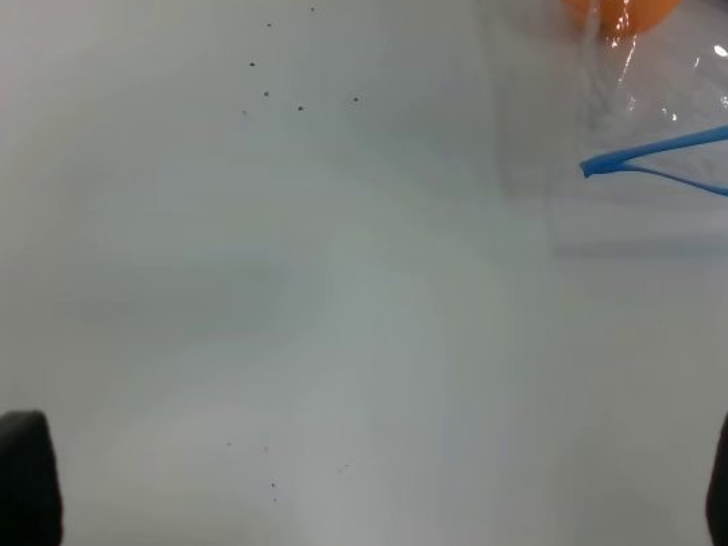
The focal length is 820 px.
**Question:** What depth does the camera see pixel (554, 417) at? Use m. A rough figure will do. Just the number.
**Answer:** 0.39

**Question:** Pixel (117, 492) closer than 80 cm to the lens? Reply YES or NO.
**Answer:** YES

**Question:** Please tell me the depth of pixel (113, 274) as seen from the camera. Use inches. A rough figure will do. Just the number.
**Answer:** 16

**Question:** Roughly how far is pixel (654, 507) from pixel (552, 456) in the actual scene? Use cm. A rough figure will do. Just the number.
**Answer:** 5

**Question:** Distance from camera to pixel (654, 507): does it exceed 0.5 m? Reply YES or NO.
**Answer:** NO

